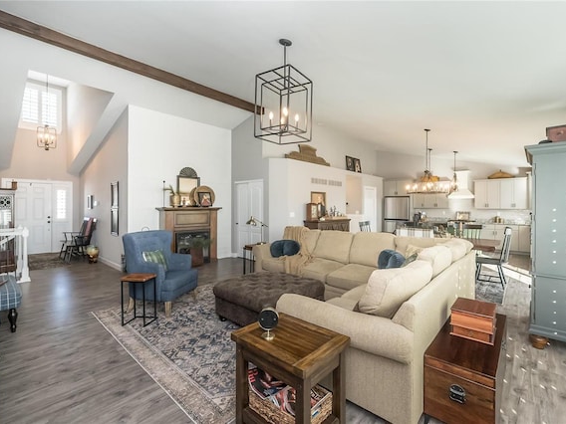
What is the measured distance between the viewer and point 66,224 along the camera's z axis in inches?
360

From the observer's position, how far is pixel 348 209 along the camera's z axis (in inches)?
374

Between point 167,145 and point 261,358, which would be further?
point 167,145

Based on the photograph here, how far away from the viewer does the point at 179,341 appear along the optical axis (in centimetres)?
291

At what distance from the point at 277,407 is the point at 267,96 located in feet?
19.2

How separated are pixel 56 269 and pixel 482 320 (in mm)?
7677

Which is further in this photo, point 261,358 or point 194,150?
point 194,150

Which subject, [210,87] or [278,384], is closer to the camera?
[278,384]

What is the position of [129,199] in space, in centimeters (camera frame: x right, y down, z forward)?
(-313, -25, 593)

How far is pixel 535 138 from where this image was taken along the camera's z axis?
18.8ft

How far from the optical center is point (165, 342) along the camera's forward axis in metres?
2.90

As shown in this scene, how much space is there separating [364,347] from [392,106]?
15.2 feet

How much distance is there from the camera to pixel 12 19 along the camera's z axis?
3708 millimetres

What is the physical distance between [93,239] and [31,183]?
2.84m

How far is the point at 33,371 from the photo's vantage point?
7.99 ft

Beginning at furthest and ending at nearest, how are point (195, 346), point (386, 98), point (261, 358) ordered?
point (386, 98) > point (195, 346) > point (261, 358)

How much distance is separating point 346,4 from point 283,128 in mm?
1476

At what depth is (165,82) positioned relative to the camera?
5.20m

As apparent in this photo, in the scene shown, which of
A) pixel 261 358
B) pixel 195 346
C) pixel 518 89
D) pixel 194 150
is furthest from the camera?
pixel 194 150

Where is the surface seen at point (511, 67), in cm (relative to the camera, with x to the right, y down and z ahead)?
(262, -166, 316)

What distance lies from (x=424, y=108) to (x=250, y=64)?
3.07m

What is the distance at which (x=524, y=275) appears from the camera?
5.40 metres

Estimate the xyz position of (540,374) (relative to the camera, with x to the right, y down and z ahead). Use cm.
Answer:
(210, 133, 223)
